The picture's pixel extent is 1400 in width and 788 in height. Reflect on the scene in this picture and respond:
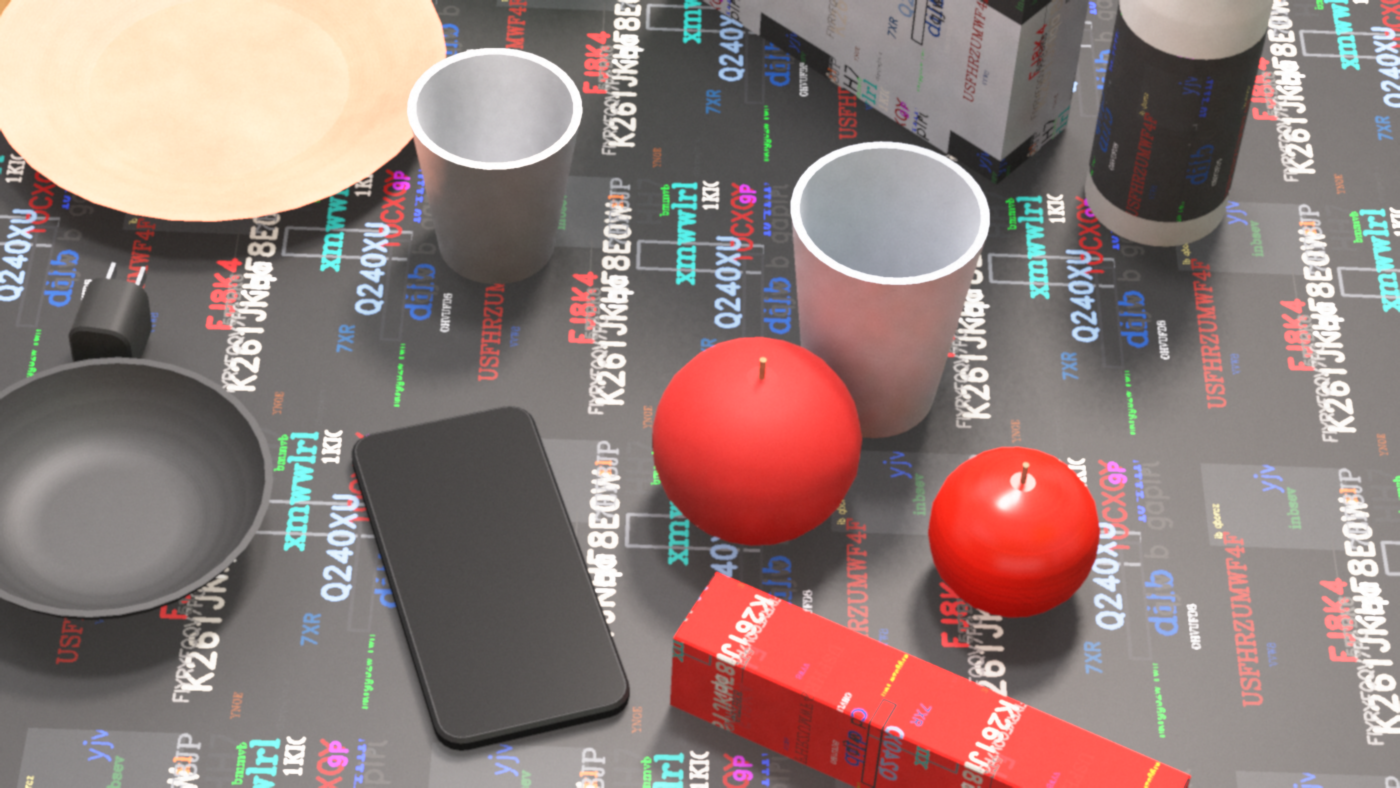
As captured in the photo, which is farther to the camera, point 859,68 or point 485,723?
point 859,68

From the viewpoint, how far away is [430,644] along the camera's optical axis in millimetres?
1223

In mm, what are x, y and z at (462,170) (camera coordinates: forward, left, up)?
(1297, 97, 91)

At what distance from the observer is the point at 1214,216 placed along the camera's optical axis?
54.72 inches

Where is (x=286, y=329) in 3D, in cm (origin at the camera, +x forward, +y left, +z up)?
(133.9, 17.4, 2.7)

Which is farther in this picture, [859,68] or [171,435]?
[859,68]

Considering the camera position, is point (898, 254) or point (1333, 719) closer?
point (1333, 719)

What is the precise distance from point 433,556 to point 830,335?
0.180 m

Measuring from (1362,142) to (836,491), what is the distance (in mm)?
352

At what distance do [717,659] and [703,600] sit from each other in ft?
0.087

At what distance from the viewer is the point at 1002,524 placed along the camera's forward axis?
1211mm

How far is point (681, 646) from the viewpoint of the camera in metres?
1.187

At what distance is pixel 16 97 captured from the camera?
4.593ft

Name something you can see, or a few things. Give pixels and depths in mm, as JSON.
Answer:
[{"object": "phone", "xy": [488, 579], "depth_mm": 1245}, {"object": "cup", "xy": [495, 126], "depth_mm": 1363}]

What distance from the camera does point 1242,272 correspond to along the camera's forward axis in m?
1.382

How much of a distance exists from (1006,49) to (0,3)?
1.395 metres

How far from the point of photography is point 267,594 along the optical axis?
1.246m

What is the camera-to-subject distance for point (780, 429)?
1.219 metres
